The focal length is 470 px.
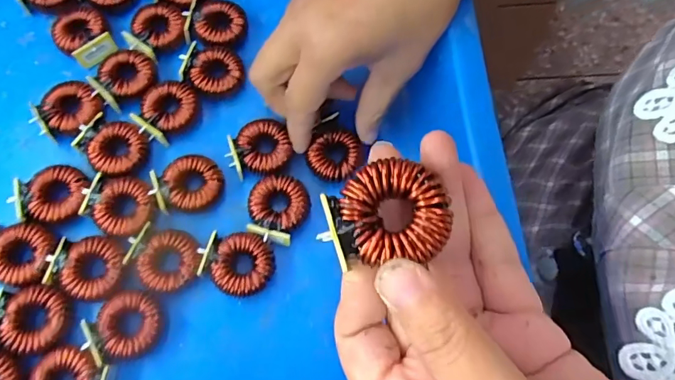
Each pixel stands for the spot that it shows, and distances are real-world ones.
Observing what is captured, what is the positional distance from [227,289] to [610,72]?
122.8 centimetres

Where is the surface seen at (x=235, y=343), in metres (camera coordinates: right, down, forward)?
(-0.057, 0.085, 0.262)

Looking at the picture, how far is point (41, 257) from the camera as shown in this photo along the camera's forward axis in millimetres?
253

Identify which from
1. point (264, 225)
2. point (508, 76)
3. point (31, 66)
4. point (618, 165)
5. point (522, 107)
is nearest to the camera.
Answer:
point (618, 165)

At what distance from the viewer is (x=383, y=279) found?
0.15 metres

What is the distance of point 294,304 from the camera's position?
0.28 meters

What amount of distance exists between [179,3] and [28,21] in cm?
11.0

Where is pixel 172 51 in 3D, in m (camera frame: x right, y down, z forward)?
(-0.114, -0.096, 0.316)

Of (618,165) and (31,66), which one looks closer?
(618,165)

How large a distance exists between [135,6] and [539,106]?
326mm

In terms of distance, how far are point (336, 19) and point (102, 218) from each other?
173mm

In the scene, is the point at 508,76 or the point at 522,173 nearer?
the point at 522,173

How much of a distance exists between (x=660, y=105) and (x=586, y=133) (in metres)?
0.15

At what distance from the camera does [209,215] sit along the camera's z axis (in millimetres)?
288

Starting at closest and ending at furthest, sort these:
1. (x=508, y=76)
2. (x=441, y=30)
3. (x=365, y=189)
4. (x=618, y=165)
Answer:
(x=365, y=189)
(x=618, y=165)
(x=441, y=30)
(x=508, y=76)

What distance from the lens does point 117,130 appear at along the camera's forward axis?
0.28 meters

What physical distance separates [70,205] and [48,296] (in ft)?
0.17

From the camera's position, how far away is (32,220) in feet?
0.86

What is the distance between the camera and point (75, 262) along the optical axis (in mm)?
253

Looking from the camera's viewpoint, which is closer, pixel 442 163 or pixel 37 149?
pixel 442 163

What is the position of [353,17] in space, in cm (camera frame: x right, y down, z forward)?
(0.7, -8.0, 21.7)

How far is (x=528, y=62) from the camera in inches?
44.50

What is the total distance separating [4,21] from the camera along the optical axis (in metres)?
0.32
